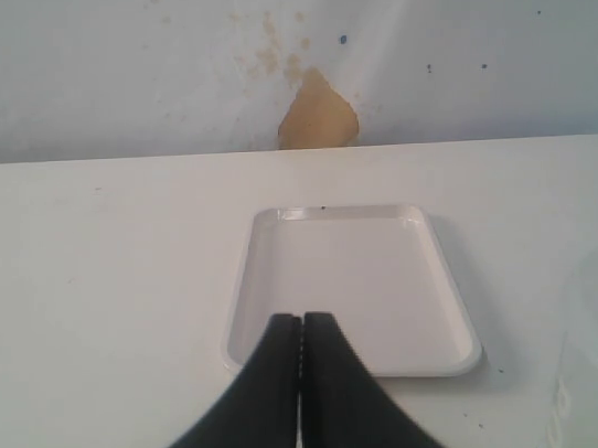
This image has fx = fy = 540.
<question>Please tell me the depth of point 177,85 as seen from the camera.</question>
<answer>695 mm</answer>
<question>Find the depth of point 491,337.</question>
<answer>398 mm</answer>
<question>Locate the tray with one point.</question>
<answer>354,273</answer>
